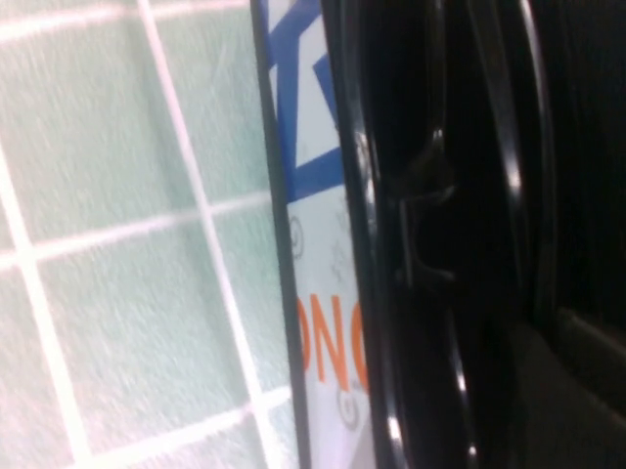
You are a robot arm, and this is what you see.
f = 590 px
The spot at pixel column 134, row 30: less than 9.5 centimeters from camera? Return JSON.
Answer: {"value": false}
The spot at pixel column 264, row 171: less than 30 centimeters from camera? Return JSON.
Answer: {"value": true}
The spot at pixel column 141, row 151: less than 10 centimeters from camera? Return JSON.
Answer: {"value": false}
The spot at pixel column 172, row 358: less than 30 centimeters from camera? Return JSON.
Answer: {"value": true}
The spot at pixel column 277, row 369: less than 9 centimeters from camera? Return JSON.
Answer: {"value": false}
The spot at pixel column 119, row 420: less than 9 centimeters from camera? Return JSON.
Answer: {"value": false}
